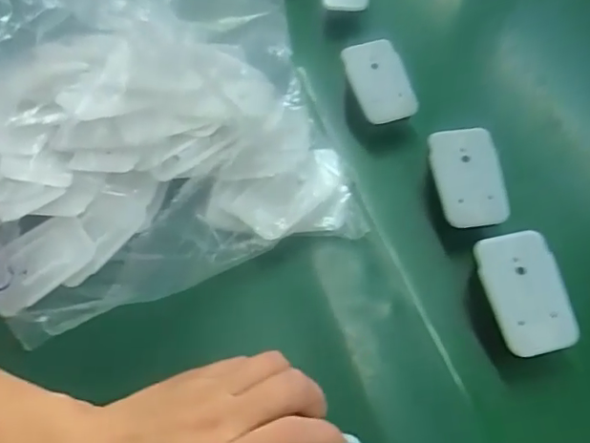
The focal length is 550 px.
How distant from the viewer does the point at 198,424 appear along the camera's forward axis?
0.251 meters

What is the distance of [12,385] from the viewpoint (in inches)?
10.50

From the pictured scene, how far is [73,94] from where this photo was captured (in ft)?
1.228

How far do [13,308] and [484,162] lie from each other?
312 millimetres

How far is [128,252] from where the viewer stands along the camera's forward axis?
1.175 ft

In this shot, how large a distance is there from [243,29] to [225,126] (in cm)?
7.0

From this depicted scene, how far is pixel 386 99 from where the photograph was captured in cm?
41.1

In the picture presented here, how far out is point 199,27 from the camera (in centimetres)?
38.1

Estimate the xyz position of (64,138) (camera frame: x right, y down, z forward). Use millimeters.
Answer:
(-154, -55, 368)

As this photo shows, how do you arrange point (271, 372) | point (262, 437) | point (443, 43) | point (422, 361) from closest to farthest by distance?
point (262, 437) < point (271, 372) < point (422, 361) < point (443, 43)

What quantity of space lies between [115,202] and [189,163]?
55mm

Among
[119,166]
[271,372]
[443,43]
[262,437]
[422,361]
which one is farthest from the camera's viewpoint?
[443,43]

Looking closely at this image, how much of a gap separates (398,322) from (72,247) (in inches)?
8.28

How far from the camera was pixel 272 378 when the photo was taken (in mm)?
264

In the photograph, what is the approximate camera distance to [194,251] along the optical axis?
35.5 centimetres

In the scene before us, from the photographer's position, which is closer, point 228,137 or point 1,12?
point 1,12

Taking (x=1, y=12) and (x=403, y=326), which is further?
(x=403, y=326)

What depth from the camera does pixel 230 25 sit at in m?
0.380

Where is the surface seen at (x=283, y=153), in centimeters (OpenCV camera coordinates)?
(-0.8, -4.4, 35.3)

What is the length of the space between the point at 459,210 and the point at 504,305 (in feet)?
0.232

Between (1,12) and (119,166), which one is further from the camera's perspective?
(119,166)

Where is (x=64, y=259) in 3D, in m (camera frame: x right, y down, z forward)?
(-0.146, 0.024, 0.349)

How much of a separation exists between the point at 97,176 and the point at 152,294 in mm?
85
